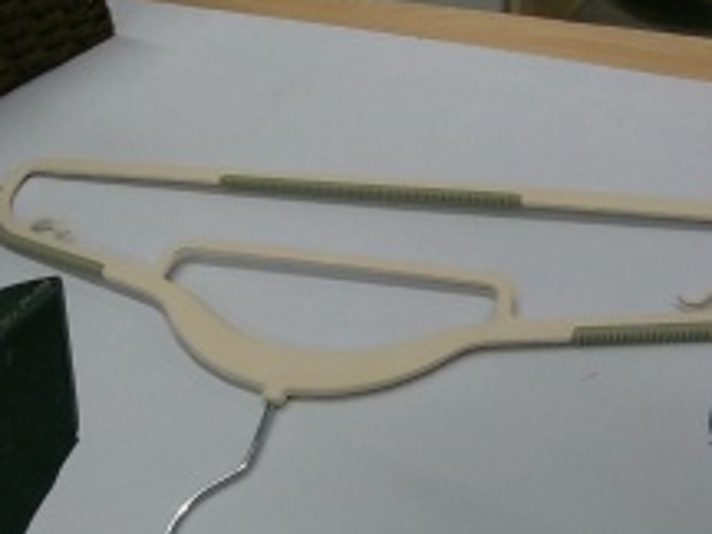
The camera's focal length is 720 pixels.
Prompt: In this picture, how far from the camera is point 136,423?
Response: approx. 25.9 cm

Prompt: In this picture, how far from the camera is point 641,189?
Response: approx. 32.6 cm

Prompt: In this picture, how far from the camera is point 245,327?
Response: approx. 29.0 cm

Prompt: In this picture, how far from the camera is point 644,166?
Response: approx. 33.9 cm

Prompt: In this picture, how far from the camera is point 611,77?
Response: approx. 40.2 cm

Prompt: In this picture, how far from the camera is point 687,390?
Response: approx. 24.4 cm

